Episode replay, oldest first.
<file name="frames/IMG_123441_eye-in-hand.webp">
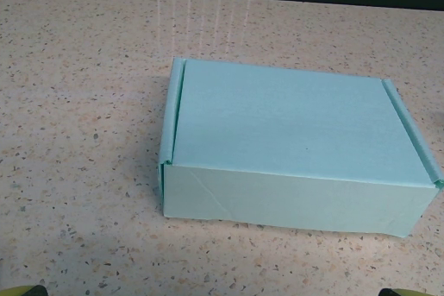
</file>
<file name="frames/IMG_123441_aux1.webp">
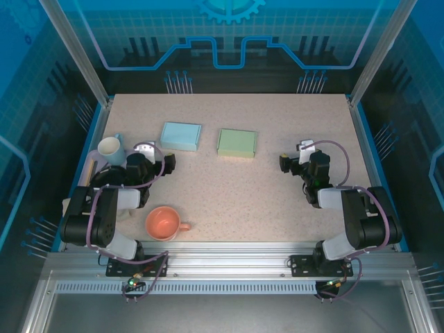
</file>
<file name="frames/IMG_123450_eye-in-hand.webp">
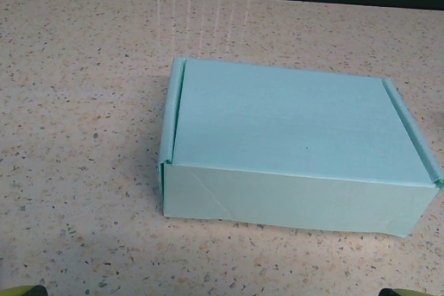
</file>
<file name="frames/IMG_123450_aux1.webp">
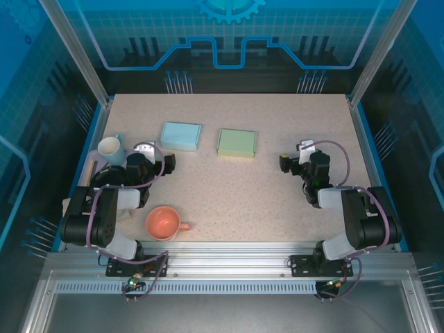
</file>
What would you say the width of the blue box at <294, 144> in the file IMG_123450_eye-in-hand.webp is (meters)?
Approx. 0.153 metres.

